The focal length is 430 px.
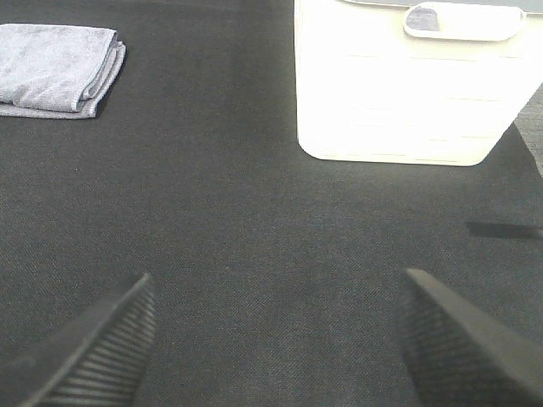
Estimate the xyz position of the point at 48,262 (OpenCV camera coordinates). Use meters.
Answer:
(-0.197, 0.052, 0.389)

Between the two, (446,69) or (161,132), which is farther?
(161,132)

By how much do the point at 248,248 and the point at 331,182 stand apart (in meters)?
0.12

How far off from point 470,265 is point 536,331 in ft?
0.24

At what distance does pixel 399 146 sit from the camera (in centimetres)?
45.8

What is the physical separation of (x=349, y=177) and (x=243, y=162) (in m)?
0.12

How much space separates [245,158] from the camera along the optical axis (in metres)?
0.48

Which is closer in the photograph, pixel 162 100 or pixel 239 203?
pixel 239 203

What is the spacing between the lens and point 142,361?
110 millimetres

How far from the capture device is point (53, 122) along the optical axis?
0.50m

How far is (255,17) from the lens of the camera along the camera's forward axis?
2.156ft

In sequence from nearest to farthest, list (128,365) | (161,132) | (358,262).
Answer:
1. (128,365)
2. (358,262)
3. (161,132)

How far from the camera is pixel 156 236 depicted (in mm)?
412

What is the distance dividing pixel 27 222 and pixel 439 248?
1.288ft

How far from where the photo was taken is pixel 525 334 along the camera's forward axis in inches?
14.68

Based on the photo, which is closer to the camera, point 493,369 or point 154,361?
point 493,369

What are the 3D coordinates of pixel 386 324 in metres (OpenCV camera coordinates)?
(0.098, 0.102, 0.372)

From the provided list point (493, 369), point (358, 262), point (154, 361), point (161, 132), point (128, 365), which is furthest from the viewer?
point (161, 132)

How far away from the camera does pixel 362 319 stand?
0.37m

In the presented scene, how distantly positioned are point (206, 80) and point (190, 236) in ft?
0.79

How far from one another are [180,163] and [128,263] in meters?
0.13

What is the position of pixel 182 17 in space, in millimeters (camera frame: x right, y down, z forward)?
(-133, -278, 645)

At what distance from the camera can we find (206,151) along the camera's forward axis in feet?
1.58
